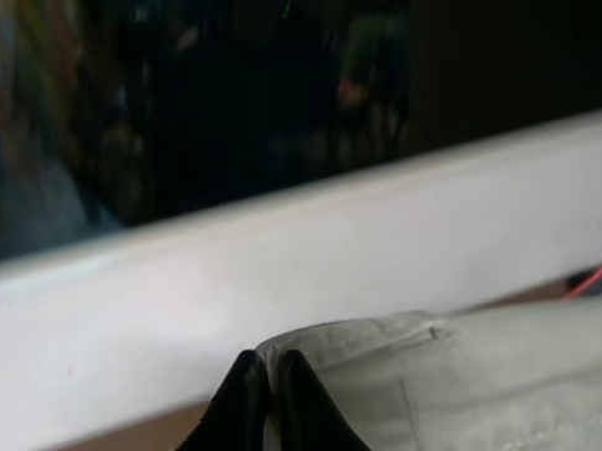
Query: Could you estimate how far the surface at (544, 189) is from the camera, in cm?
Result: 88.1 centimetres
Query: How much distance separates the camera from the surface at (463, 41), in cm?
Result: 76.6 centimetres
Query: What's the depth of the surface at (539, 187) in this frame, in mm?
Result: 873 millimetres
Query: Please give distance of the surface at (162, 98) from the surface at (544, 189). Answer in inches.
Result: 30.6 inches
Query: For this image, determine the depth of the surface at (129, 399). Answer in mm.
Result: 761 millimetres
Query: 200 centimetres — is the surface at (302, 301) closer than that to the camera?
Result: Yes
